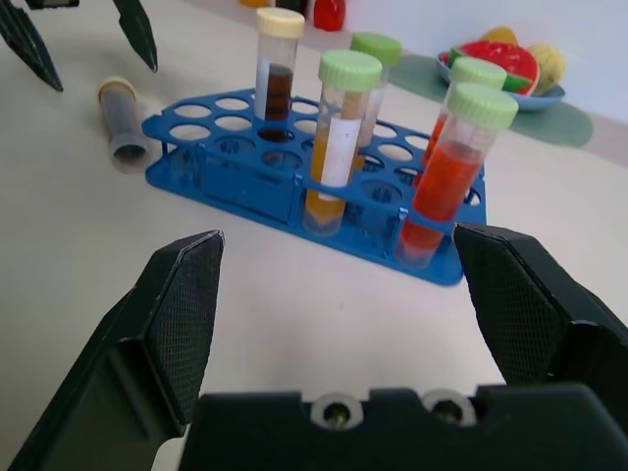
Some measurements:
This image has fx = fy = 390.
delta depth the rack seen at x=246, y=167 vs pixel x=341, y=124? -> ~3.7 cm
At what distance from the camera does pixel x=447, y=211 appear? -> ~23.9 cm
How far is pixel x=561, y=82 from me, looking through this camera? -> ~62.8 cm
